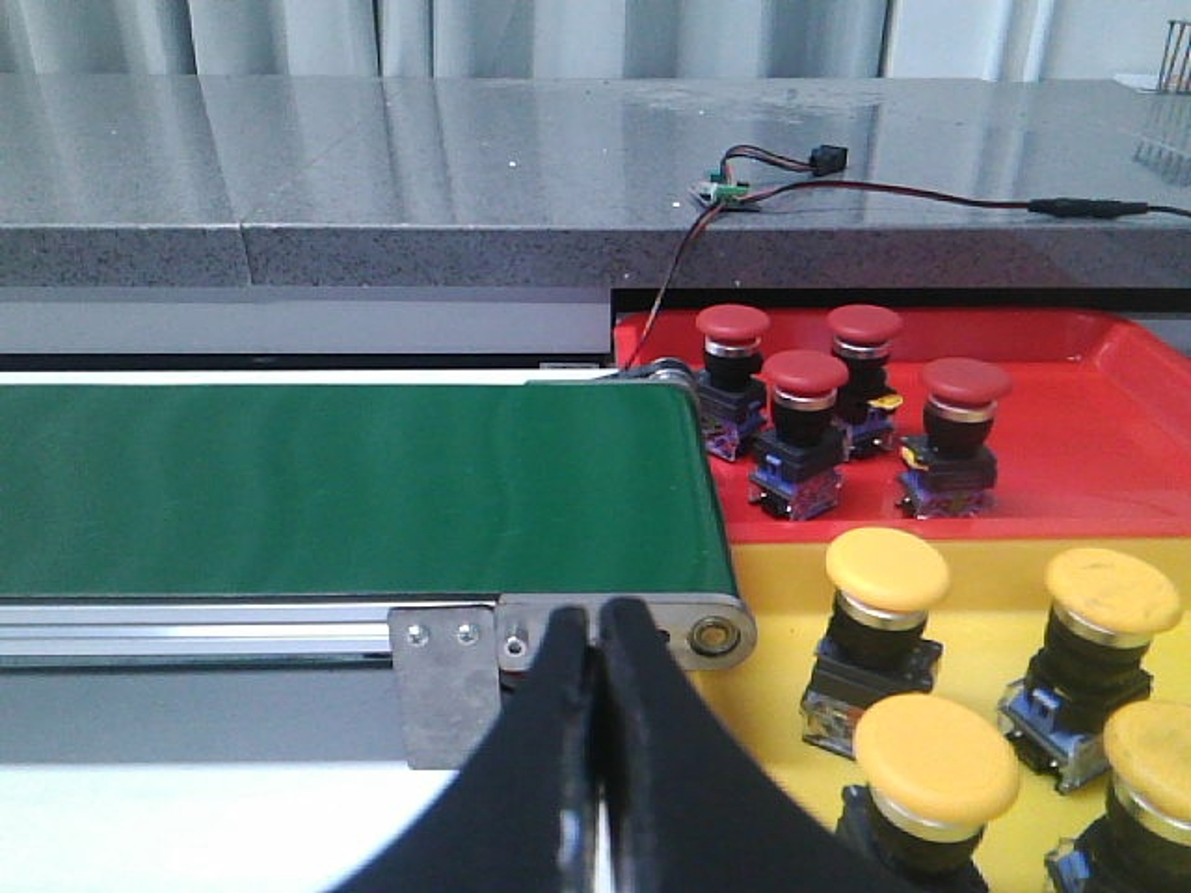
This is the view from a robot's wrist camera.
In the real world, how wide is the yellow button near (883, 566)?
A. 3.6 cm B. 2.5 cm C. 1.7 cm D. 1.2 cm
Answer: A.
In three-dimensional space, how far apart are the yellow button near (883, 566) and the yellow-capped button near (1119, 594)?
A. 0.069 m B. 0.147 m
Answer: A.
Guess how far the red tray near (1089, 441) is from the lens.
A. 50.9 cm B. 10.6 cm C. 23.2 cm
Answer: A.
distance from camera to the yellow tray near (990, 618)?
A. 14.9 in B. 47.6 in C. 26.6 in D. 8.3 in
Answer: A.
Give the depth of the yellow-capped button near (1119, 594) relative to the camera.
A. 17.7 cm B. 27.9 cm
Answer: B.
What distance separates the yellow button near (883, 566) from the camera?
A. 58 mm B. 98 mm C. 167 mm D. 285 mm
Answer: D.
